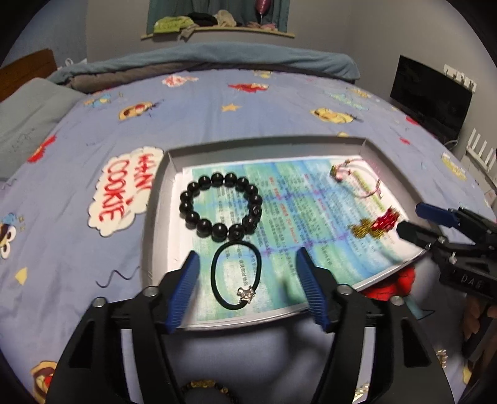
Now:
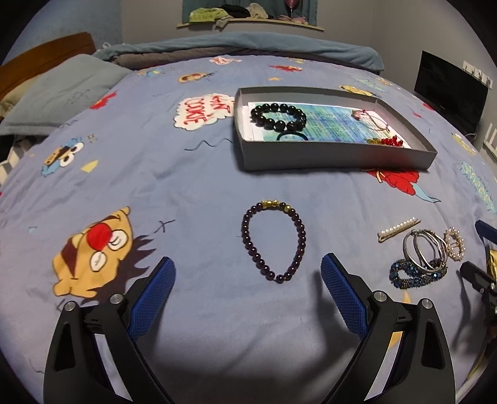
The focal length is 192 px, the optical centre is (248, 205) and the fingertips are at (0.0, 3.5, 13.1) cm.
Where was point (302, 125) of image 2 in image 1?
[255, 223]
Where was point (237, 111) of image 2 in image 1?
[161, 197]
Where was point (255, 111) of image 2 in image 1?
[185, 198]
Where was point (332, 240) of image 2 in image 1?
out of view
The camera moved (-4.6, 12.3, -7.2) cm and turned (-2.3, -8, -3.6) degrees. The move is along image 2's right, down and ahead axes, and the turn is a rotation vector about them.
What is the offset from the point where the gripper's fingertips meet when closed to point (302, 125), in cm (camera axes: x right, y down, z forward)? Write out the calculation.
Match in image 1: (255, 223)
Lens distortion: too large to triangulate
Depth ≈ 24.2 cm
Right of the camera ≈ 7.5 cm
Down from the camera ≈ -11.0 cm
From the fingertips = (right, down, depth) - fingertips = (7.5, -11.0, 24.2) - (0.0, 3.5, 13.1) = (7.5, -14.5, 11.1) cm
Between the fingers? no
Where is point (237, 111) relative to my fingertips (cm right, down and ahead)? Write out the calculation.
Match in image 1: (161, 197)
Lens distortion: too large to triangulate
Depth ≈ 24.5 cm
Right of the camera ≈ -1.5 cm
Down from the camera ≈ -13.1 cm
From the fingertips = (right, down, depth) - fingertips = (-1.5, -13.1, 24.5) - (0.0, 3.5, 13.1) = (-1.5, -16.6, 11.4) cm
Between the fingers? no
